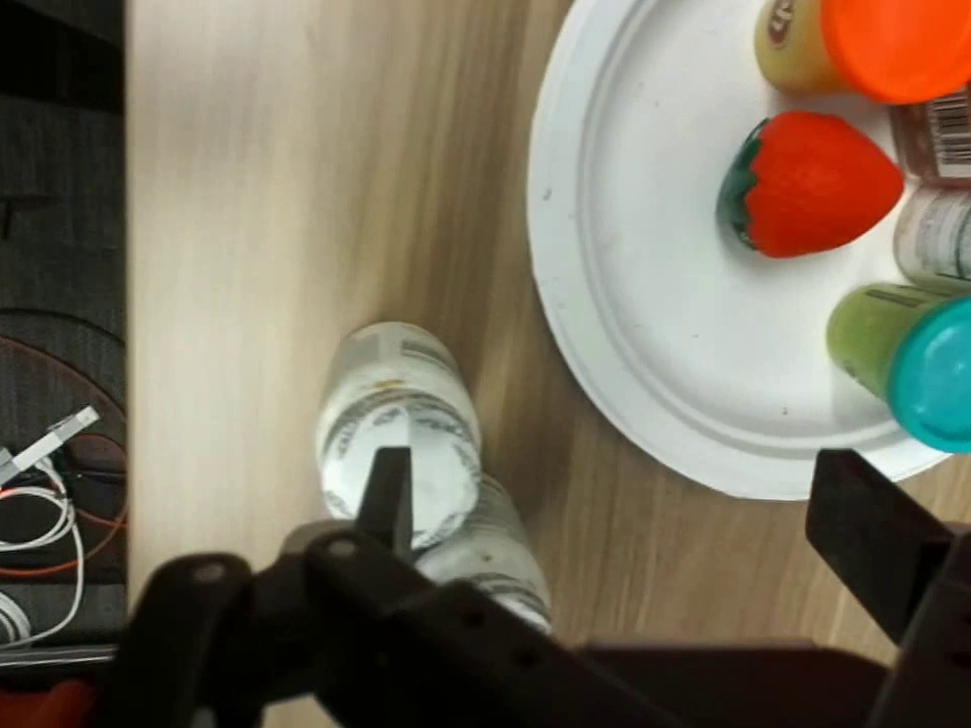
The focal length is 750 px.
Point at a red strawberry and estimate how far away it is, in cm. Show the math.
Position in the image: (806, 183)
Edge pixels: (754, 178), (895, 204)
Size in the image = √((895 − 754)² + (204 − 178)²) = 143 px
True size ≈ 4.1 cm
Depth = focal length × true size ÷ size in the image = 750 × 4.1 ÷ 143 = 21.5 cm
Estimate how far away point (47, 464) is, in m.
1.325
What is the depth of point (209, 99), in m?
0.233
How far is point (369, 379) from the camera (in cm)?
19.8
